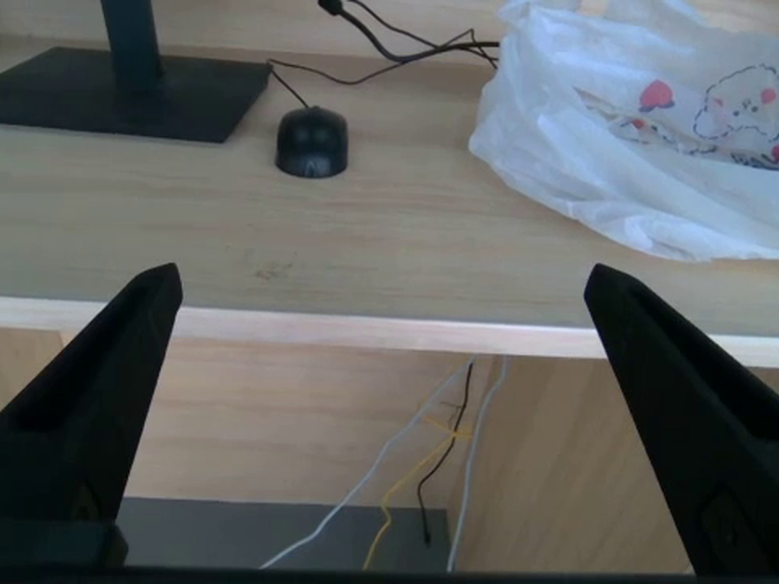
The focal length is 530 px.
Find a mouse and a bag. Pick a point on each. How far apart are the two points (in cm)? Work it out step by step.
Mouse: at (314, 128), depth ≈ 34.6 cm
Bag: at (693, 176), depth ≈ 26.1 cm
Offset in the image plane ≈ 20.0 cm
Depth offset = 34.6 − 26.1 = 8.5 cm
Distance = √(offset in the image plane² + depth offset²) = √(20.0² + 8.5²) = 21.7 cm
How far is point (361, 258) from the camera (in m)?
0.273
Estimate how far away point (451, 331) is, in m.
0.240
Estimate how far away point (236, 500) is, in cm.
107.1
